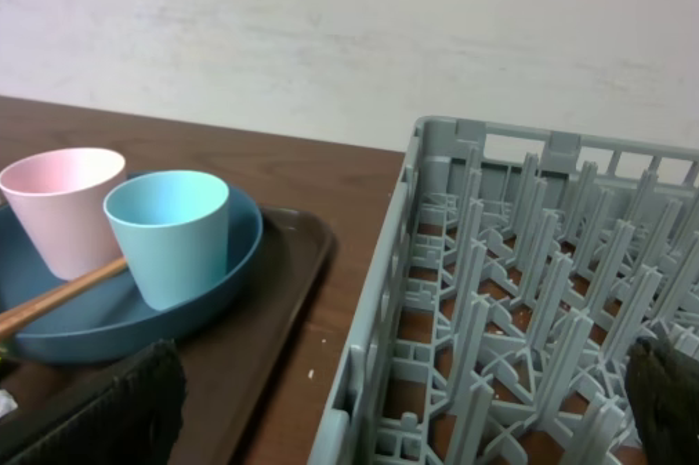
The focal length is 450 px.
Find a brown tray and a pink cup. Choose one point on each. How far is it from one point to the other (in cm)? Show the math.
Brown tray: at (231, 352), depth ≈ 30.2 cm
Pink cup: at (44, 200), depth ≈ 28.6 cm
Offset in the image plane ≈ 15.4 cm
Depth offset = 30.2 - 28.6 = 1.6 cm
Distance = √(offset in the image plane² + depth offset²) = √(15.4² + 1.6²) = 15.5 cm
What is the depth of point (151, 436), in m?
0.085
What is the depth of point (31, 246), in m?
0.344
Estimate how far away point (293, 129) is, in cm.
63.3
